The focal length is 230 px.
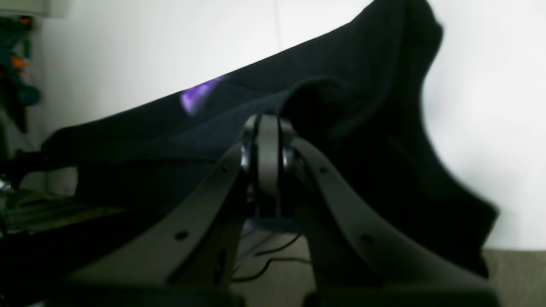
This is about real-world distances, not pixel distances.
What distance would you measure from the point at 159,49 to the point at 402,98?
1.042ft

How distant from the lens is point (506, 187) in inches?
6.70

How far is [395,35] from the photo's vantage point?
18.3 cm

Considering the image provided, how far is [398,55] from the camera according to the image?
0.183 meters

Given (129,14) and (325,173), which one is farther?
(129,14)

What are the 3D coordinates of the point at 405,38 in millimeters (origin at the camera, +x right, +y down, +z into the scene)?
(103, -90, 182)

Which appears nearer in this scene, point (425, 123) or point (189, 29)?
point (425, 123)

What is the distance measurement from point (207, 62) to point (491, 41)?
26.8cm

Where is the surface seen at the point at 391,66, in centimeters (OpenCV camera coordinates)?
(9.2, -6.8, 18.2)

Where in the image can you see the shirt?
(341, 128)

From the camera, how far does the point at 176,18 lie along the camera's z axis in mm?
307

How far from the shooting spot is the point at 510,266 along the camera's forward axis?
27.00 inches

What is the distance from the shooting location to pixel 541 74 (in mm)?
154

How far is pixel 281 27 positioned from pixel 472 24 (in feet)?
0.509

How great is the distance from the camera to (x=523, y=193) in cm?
16.6

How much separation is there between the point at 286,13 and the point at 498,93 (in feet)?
0.623

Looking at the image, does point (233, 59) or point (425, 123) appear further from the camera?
point (233, 59)

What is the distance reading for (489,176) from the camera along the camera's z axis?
0.174 meters
